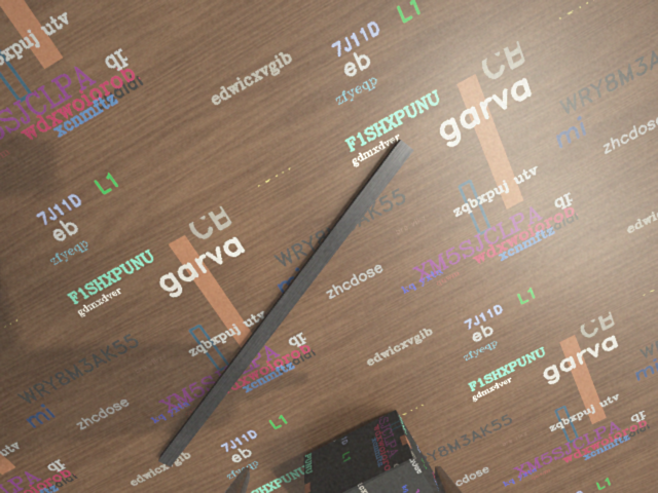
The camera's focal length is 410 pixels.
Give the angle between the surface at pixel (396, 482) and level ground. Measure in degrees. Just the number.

0

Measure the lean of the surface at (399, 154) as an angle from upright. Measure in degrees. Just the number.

89

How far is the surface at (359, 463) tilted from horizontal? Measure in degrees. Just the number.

90

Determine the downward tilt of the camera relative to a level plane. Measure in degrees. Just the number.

72

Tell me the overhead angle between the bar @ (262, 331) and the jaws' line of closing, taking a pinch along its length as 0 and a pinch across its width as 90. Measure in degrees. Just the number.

52

